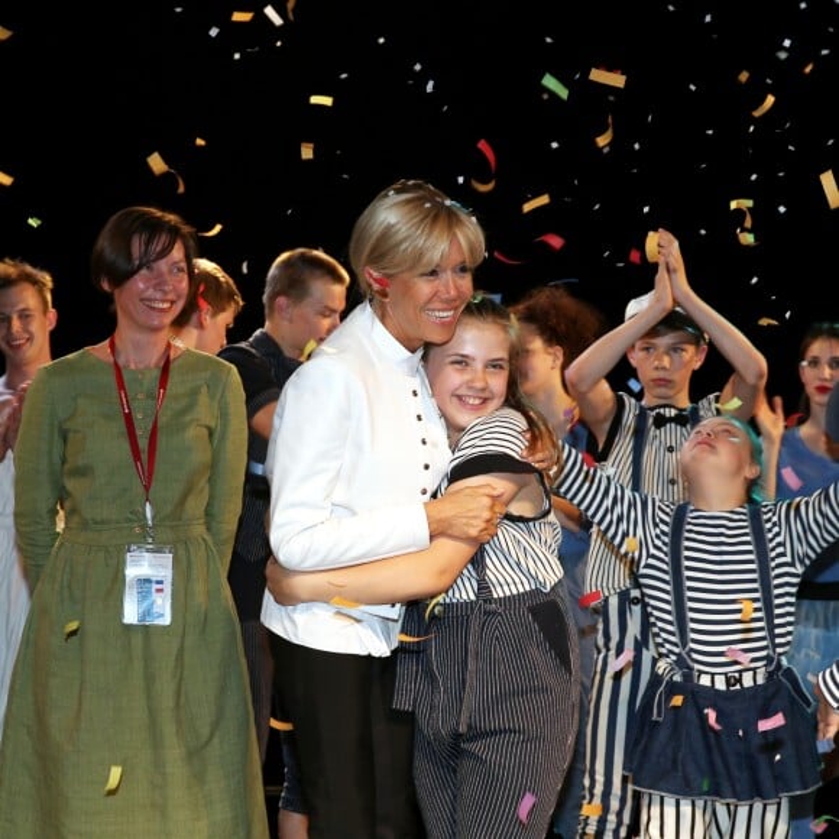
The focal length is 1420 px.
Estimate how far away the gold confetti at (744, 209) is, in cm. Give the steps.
Endpoints: (745, 198), (745, 230)
True size ≈ 13.3 cm
Size in the image = 230 - 198 = 32 px
Depth = focal length × true size / size in the image = 1420 × 13.3 / 32 = 590.2 cm
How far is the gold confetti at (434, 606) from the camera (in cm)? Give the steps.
Endpoints: (444, 594), (427, 619)
True size ≈ 6.2 cm
Size in the image = √((444 - 427)² + (619 - 594)²) = 30 px
Depth = focal length × true size / size in the image = 1420 × 6.2 / 30 = 293.5 cm
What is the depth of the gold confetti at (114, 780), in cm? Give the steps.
Endpoints: (118, 765), (110, 795)
True size ≈ 7.7 cm
Size in the image = √((118 - 110)² + (795 - 765)²) = 31 px
Depth = focal length × true size / size in the image = 1420 × 7.7 / 31 = 352.7 cm
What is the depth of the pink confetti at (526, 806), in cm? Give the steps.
Endpoints: (532, 794), (520, 822)
True size ≈ 6.0 cm
Size in the image = √((532 - 520)² + (822 - 794)²) = 30 px
Depth = focal length × true size / size in the image = 1420 × 6.0 / 30 = 284.0 cm
